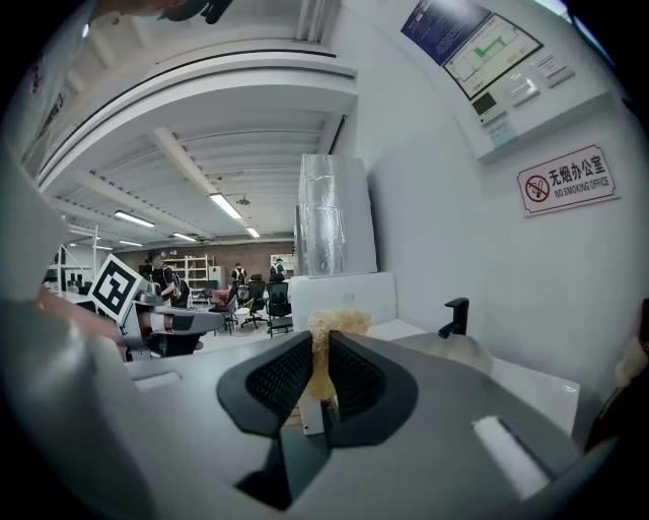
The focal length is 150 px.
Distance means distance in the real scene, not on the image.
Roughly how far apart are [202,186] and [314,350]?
2.99 m

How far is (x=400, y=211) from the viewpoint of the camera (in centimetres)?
66.3

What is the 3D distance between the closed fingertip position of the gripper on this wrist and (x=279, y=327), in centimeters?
266.4

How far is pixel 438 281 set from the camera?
474mm

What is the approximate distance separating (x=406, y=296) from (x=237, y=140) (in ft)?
7.62

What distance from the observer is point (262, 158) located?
6.268 feet

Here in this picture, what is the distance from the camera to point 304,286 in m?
0.63

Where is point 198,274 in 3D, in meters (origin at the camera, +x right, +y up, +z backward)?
(-3.994, -0.637, -4.090)

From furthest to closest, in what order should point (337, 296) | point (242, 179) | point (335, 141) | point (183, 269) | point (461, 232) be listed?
point (183, 269), point (242, 179), point (335, 141), point (337, 296), point (461, 232)

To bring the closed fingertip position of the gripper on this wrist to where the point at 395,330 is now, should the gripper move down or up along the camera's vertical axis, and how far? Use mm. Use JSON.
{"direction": "down", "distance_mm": 257}

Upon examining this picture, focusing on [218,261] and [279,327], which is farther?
[218,261]

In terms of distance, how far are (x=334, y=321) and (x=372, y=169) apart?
0.99 m

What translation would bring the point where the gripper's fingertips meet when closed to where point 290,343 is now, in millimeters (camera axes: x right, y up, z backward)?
(-13, -2, 20)

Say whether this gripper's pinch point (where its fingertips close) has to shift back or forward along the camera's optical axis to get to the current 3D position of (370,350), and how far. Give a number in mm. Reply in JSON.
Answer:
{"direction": "back", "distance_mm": 30}

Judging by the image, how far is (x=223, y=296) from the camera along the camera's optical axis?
3186 millimetres

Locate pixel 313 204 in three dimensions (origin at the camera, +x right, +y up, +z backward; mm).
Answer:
(-42, 250, -733)

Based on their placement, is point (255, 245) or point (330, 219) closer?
point (330, 219)

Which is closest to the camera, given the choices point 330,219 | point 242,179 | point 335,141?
point 330,219

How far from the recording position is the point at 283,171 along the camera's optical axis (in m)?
2.29

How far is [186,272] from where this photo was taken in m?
3.92

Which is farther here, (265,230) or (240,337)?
(265,230)

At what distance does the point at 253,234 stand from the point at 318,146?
9.875 feet

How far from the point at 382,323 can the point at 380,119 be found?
111.5 centimetres

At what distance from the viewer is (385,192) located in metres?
0.75

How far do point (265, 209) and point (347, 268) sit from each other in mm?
3450

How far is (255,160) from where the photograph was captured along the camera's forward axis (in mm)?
1929

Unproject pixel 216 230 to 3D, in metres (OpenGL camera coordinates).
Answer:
(-3.368, 0.793, -4.250)
